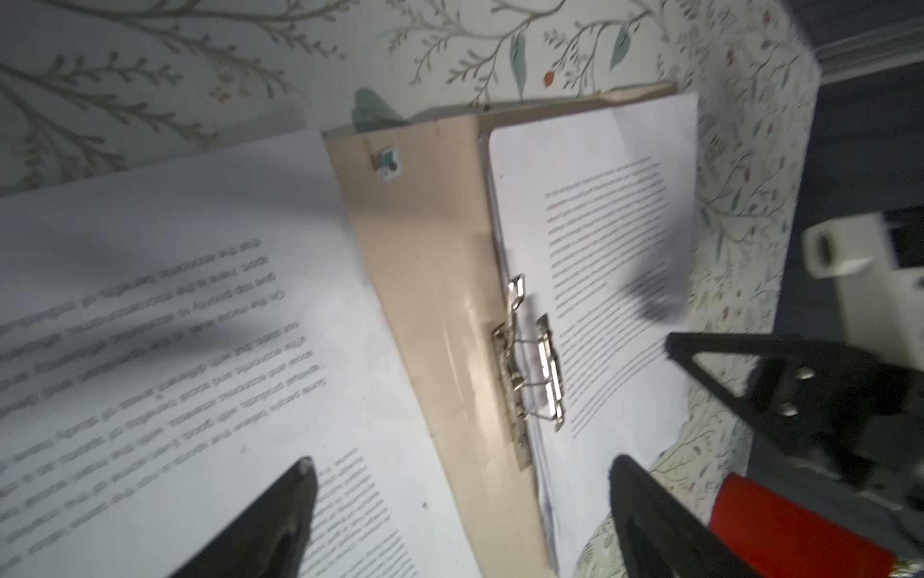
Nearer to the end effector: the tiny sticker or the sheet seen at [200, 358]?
The sheet
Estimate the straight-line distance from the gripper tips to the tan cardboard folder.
~10.3 centimeters
